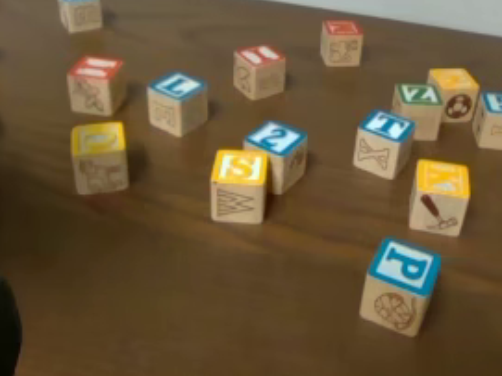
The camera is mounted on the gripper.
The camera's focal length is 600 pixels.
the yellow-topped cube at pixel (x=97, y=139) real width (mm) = 29
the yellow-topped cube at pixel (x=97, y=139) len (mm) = 41
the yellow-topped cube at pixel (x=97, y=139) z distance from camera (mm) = 354
